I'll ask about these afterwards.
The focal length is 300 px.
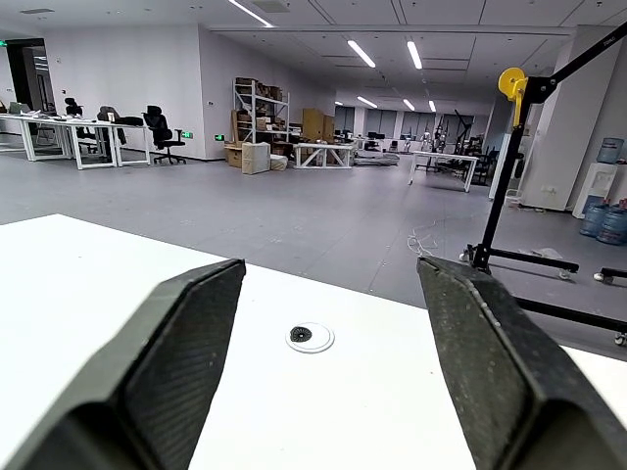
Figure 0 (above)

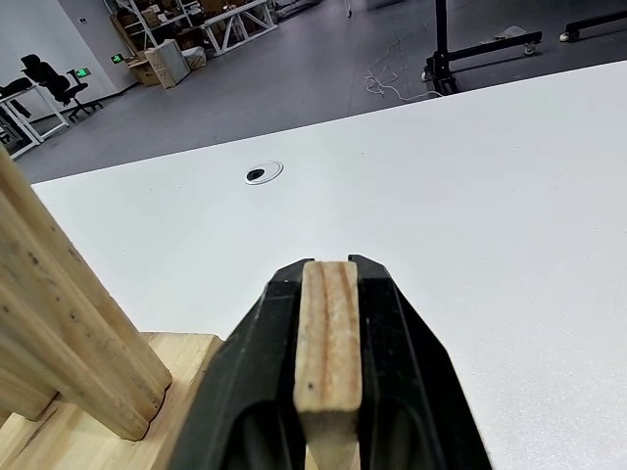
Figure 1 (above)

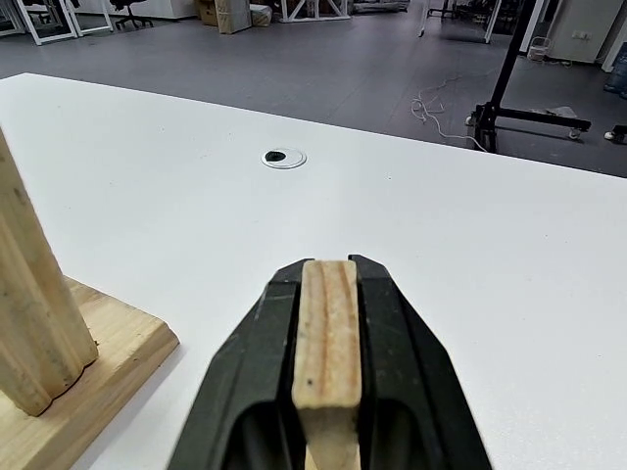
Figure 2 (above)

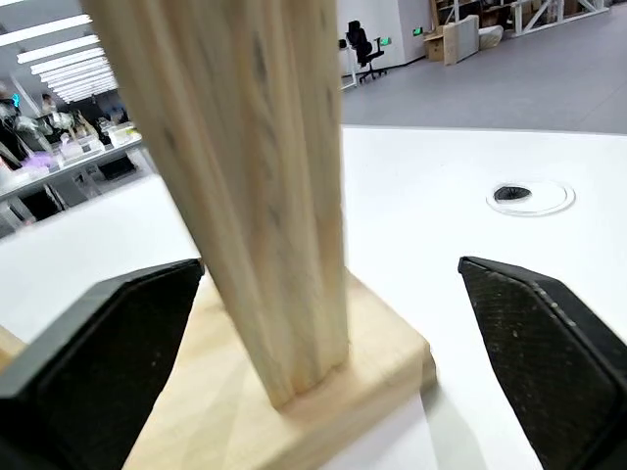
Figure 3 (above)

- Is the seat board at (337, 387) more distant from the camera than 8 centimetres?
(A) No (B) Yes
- B
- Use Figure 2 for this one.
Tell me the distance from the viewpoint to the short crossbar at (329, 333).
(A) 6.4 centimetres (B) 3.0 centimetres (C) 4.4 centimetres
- A
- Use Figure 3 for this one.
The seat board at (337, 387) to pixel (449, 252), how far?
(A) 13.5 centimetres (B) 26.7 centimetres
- A
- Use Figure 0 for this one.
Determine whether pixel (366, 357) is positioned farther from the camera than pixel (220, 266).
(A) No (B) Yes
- B
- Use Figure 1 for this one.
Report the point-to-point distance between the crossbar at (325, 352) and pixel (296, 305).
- 1.3 centimetres
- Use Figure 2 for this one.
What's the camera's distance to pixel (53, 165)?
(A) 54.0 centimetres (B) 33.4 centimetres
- B
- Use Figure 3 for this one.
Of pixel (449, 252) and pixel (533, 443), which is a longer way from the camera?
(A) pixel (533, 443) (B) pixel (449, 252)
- B
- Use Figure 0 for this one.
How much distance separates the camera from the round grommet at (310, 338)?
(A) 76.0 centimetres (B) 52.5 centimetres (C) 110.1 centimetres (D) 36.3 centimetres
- D
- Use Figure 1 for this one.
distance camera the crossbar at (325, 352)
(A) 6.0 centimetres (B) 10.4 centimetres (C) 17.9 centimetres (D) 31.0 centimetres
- A
